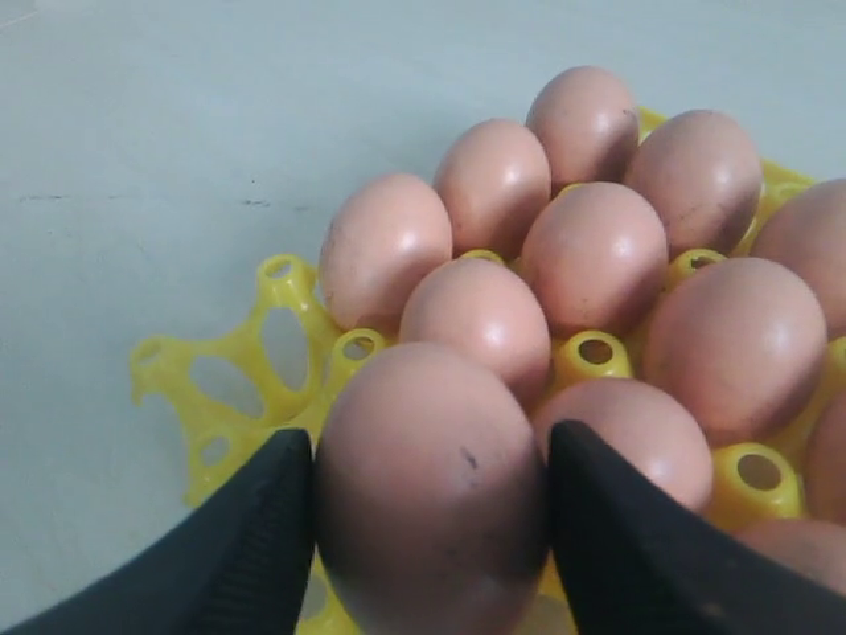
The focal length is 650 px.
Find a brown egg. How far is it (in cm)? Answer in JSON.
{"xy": [430, 499], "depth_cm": 9.8}
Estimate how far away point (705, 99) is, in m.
0.342
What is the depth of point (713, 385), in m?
0.160
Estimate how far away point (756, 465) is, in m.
0.156
